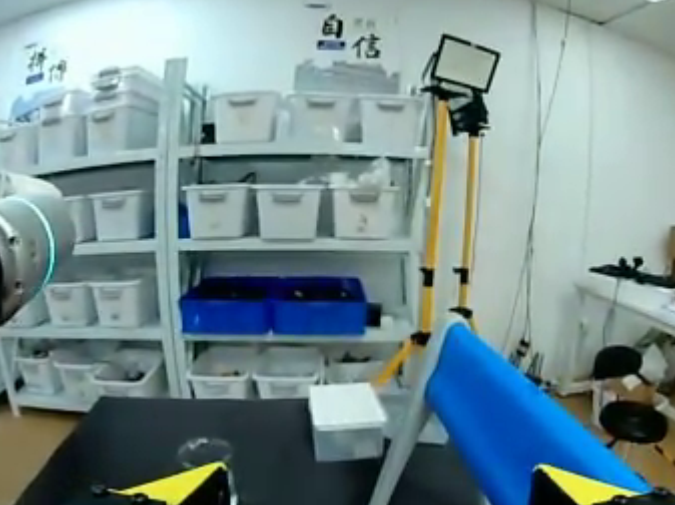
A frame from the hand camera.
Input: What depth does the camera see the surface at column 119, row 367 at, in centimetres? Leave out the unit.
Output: 195.6
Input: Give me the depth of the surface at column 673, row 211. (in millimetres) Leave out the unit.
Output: 2517
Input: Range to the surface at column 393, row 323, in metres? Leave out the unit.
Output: 2.019
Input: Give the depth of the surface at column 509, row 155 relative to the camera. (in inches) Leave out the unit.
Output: 94.3
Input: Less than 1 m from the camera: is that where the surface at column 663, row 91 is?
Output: No.
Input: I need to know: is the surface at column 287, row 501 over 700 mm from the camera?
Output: No.
